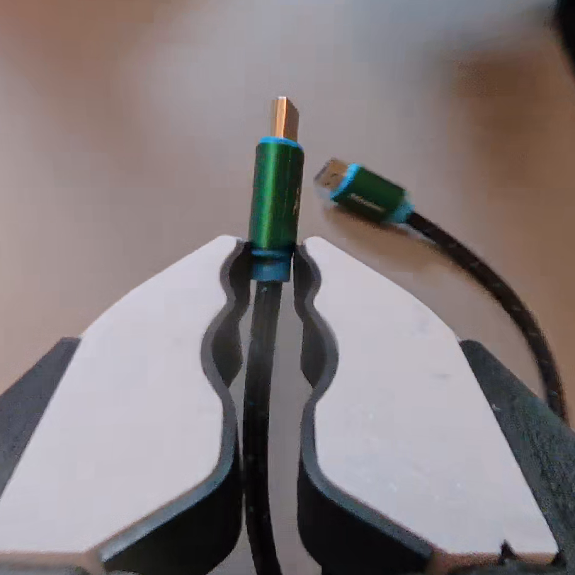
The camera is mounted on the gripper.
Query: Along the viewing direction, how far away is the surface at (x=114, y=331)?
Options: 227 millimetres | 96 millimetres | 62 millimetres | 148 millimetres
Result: 96 millimetres
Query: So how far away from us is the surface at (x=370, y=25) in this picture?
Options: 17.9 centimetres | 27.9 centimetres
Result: 27.9 centimetres
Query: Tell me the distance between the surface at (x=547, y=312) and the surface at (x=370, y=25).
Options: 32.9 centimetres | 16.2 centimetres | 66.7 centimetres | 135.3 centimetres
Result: 16.2 centimetres
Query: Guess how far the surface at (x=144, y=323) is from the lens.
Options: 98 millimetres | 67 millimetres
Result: 98 millimetres
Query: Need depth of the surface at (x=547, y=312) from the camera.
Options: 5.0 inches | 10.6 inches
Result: 10.6 inches
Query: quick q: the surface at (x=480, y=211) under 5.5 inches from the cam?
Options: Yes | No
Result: No
